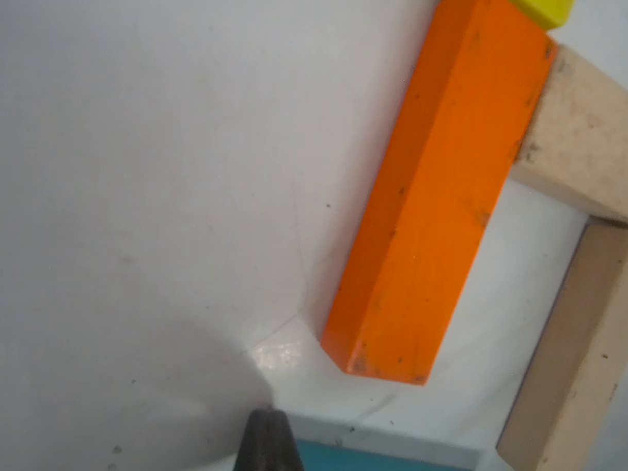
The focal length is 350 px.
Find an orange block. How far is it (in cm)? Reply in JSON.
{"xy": [487, 55], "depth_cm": 7.8}
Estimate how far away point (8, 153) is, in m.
0.065
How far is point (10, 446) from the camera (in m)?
0.076
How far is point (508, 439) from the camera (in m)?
0.130
